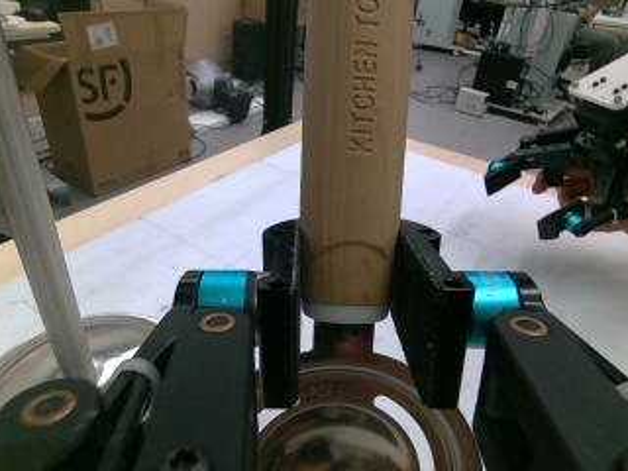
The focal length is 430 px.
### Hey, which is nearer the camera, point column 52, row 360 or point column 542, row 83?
That's point column 52, row 360.

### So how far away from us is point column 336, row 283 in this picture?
Close to 0.3 ft.

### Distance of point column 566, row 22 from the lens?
Around 10.2 ft.

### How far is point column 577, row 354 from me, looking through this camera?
0.2 ft.

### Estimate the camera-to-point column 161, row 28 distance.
I'd estimate 5.7 ft.

